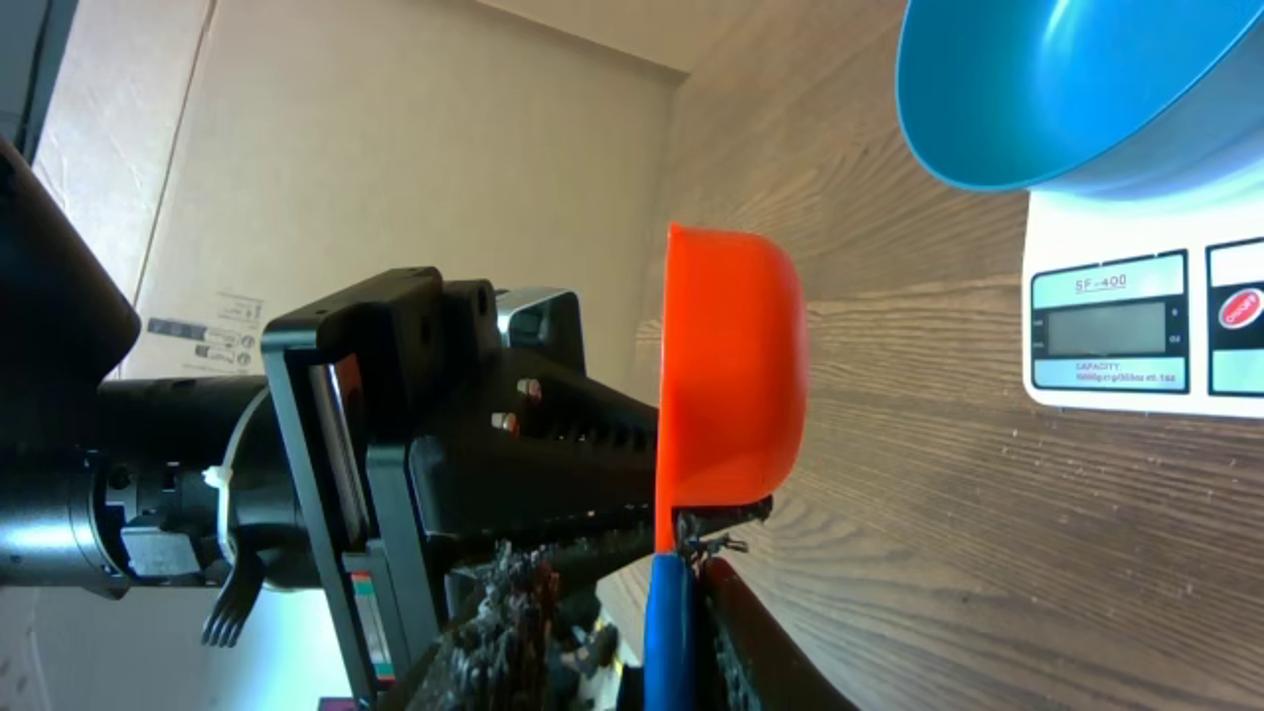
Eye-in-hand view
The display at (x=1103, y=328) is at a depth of 27.4 centimetres.
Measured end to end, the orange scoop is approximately 5.4 centimetres.
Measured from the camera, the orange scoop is 11.9 centimetres away.
